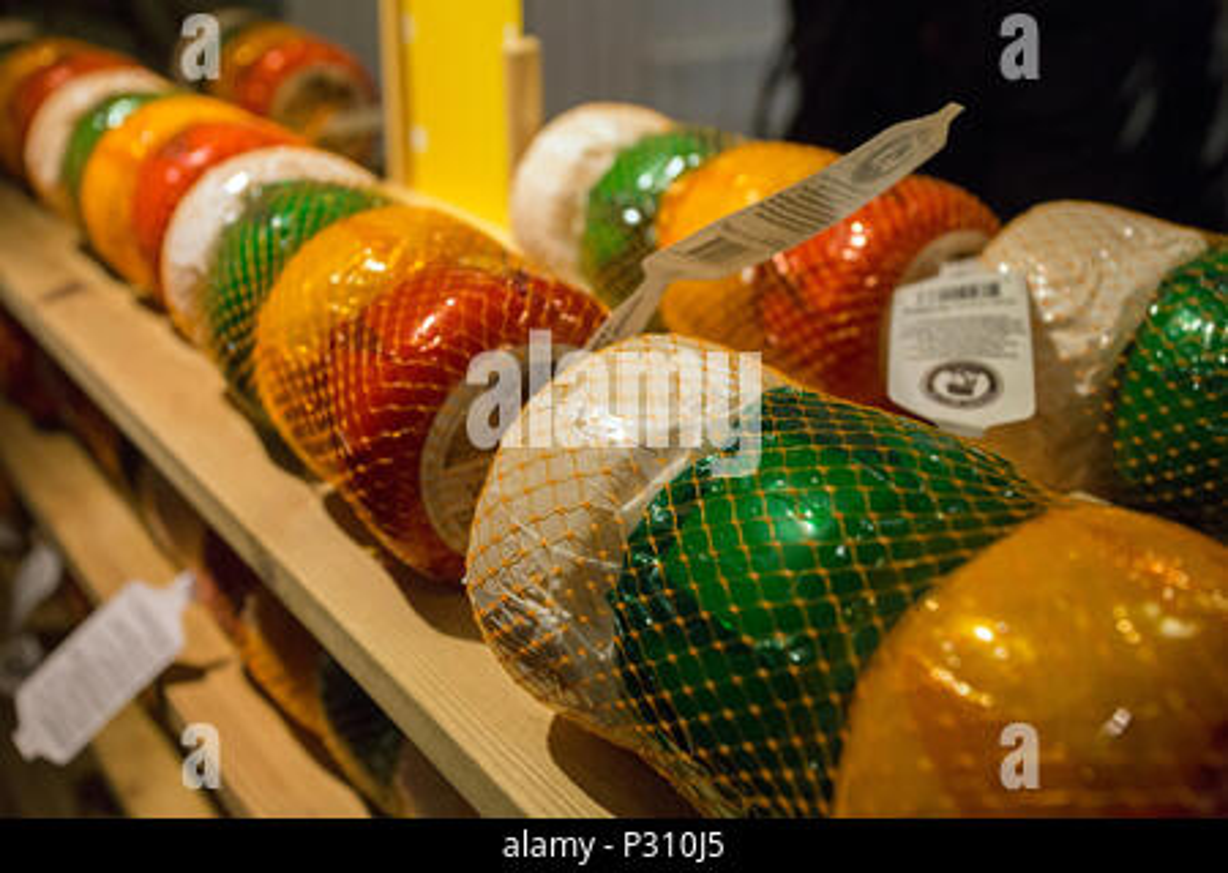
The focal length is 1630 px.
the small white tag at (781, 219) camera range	34.9 centimeters
